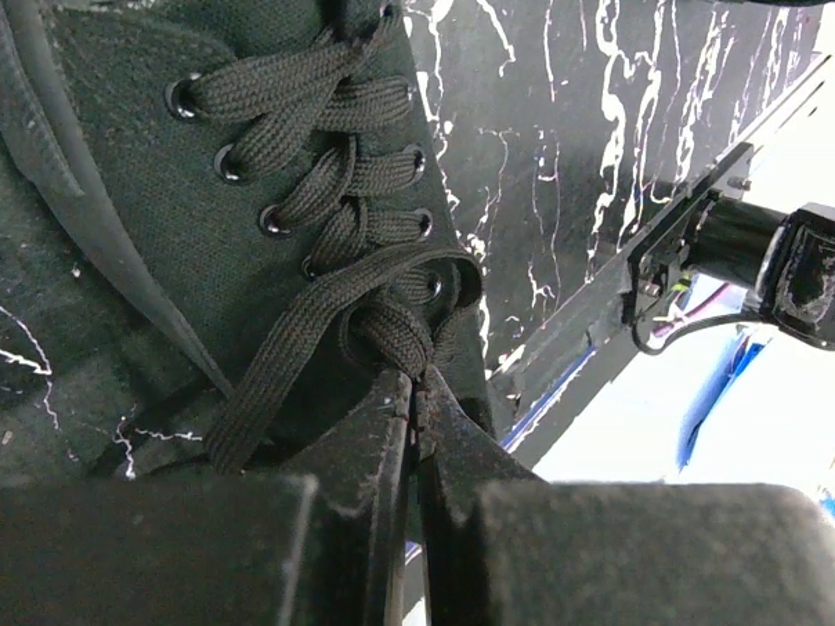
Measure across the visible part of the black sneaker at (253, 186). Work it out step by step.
Physical size ≈ 9.1 cm
Opposite edges: (73, 239), (429, 136)
Size in the image = √((429 − 73)² + (239 − 136)²) = 371 px
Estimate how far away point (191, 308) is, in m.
0.143
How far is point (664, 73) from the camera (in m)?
0.343
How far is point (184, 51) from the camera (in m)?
0.116
